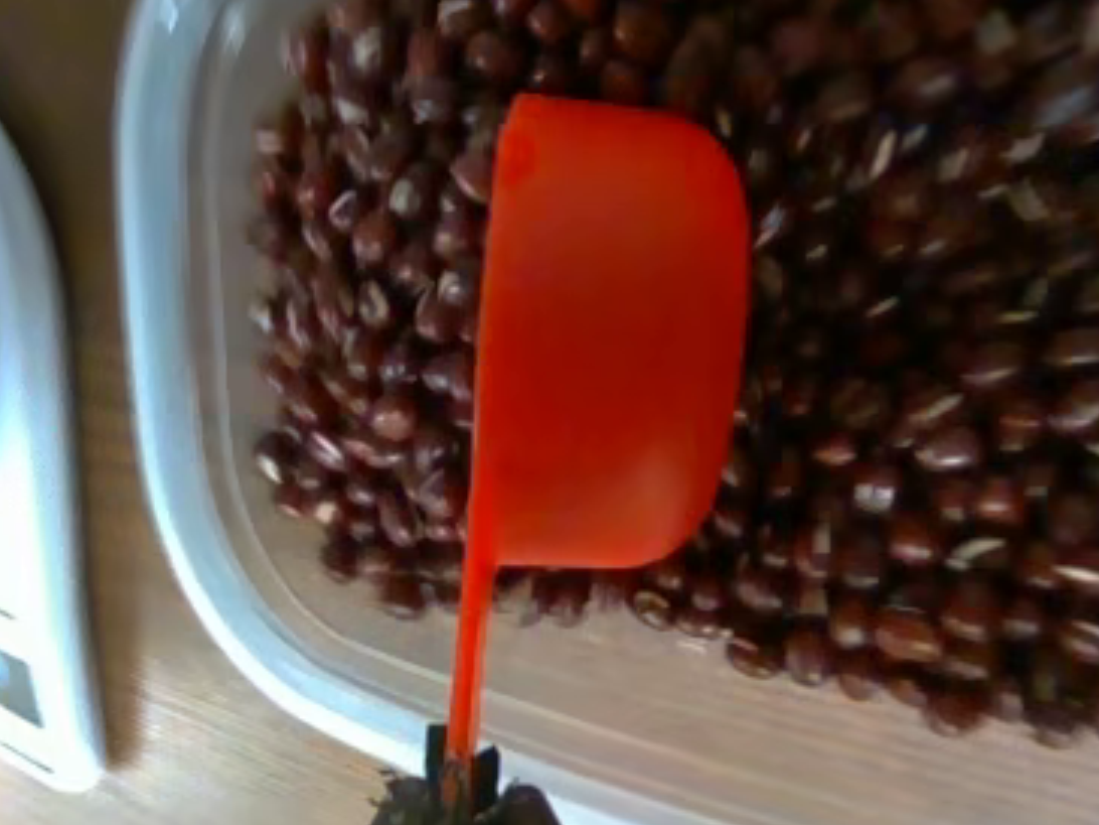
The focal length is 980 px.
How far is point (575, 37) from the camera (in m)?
0.122
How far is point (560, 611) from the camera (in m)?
0.144
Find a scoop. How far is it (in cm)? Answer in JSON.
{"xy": [617, 234], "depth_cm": 9.9}
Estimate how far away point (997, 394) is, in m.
0.110
